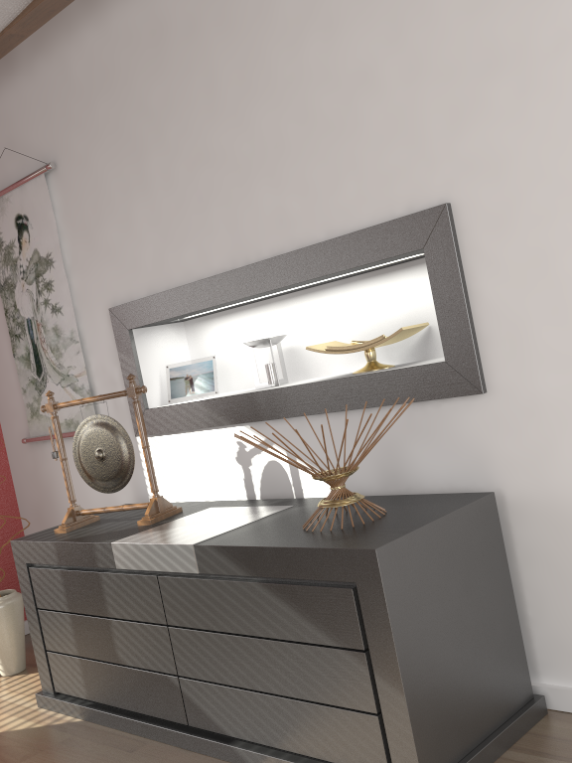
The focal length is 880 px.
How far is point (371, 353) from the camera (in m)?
2.691
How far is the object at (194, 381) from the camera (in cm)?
334.6
